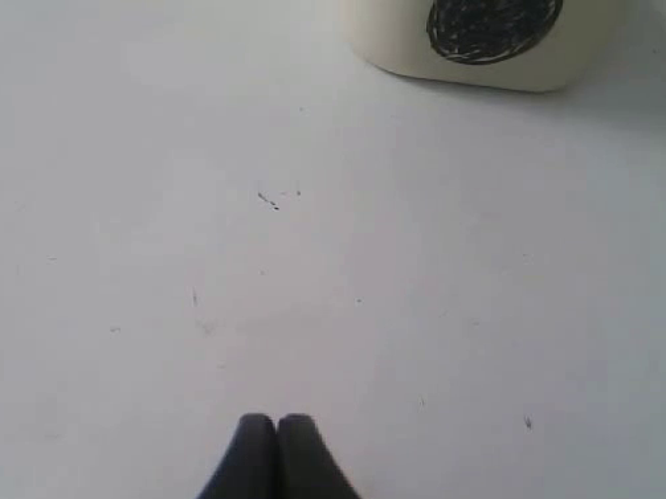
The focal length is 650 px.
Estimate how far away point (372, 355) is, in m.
0.269
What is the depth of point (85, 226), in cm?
29.2
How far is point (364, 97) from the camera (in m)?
0.378
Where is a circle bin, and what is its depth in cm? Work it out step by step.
Pixel: (481, 40)
Edges: (352, 45), (603, 45)
Span in the image = 603 - 352 = 251 px
Real span: about 14.1 cm
Depth = focal length * real span / span in the image = 650 * 14.1 / 251 = 36.5 cm
